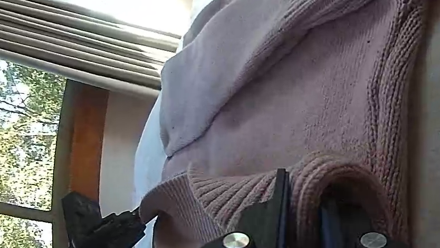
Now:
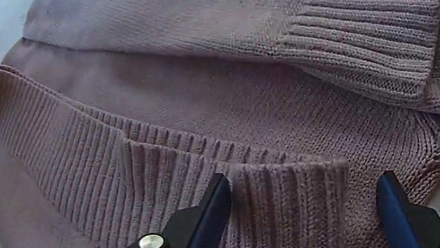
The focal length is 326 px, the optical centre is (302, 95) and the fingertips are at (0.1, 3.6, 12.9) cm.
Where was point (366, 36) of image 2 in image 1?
out of view
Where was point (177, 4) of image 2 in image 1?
[235, 49]
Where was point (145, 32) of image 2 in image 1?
[224, 81]
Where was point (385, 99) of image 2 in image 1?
out of view
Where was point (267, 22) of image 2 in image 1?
[278, 14]
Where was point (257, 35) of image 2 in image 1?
[273, 26]
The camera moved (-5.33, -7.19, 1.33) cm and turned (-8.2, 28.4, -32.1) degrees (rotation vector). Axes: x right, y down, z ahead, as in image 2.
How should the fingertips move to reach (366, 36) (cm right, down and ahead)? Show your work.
In image 1: out of view, so can't triangulate
Depth by eye ≈ 15.3 cm
Right of the camera = (x - centre x) * depth / focal length = (366 - 302) * 15.3 / 326 = 3.0 cm
Down from the camera = (y - centre y) * depth / focal length = (36 - 95) * 15.3 / 326 = -2.8 cm
Offset = (right, down, depth) - fingertips = (3.0, -2.8, 15.3) - (0.1, 3.6, 12.9) = (2.9, -6.4, 2.4) cm
Would the fingertips close on that exact spot? no
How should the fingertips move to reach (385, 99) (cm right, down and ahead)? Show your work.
In image 1: out of view, so can't triangulate
Depth by eye ≈ 14.1 cm
Right of the camera = (x - centre x) * depth / focal length = (385 - 302) * 14.1 / 326 = 3.6 cm
Down from the camera = (y - centre y) * depth / focal length = (99 - 95) * 14.1 / 326 = 0.2 cm
Offset = (right, down, depth) - fingertips = (3.6, 0.2, 14.1) - (0.1, 3.6, 12.9) = (3.5, -3.4, 1.2) cm
Would the fingertips close on that exact spot? no
